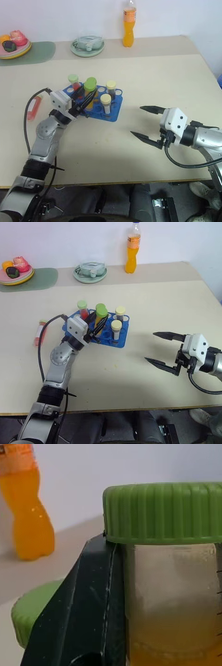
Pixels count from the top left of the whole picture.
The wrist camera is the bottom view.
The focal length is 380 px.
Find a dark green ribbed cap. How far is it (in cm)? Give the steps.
Location: (177, 513)
Endpoints: (177, 482), (177, 544)
Span in pixels = 544 - 482 = 62 px
Real span: about 1.2 cm
Distance from the camera = focal length * real span / span in pixels = 380 * 1.2 / 62 = 7.4 cm
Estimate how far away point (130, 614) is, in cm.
8.6
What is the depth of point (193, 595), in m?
0.08
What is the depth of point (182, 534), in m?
0.07
